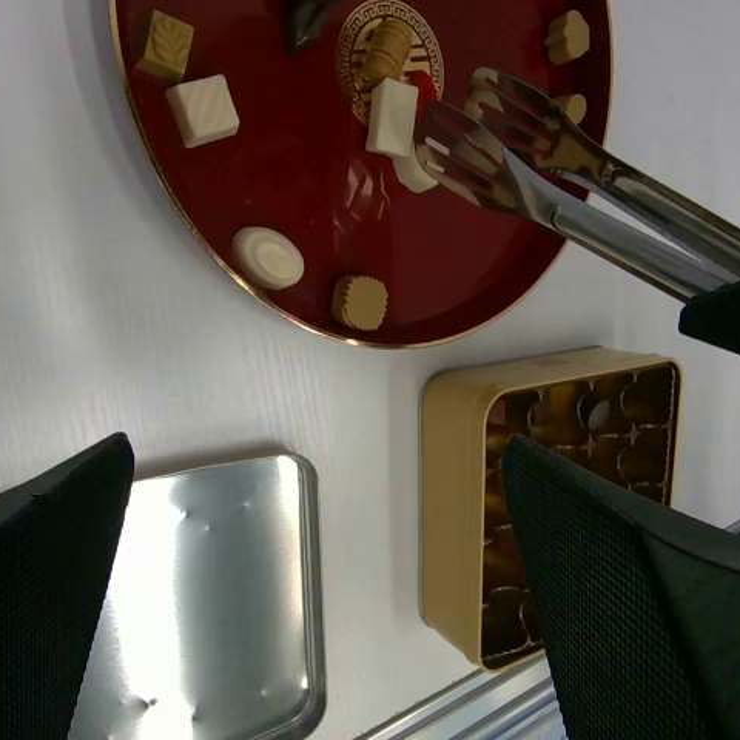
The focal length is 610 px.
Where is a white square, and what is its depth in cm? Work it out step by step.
Pixel: (207, 116)
Edge pixels: (176, 120), (231, 100)
Size in the image = sqrt((231 - 176)**2 + (120 - 100)**2) = 59 px
Physical size ~ 2.7 cm
Depth = focal length * physical size / size in the image = 610 * 2.7 / 59 = 27.9 cm
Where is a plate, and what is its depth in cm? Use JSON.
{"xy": [299, 176], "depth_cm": 31.2}
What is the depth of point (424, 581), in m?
0.398
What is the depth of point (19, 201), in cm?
25.5
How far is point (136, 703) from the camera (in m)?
0.317
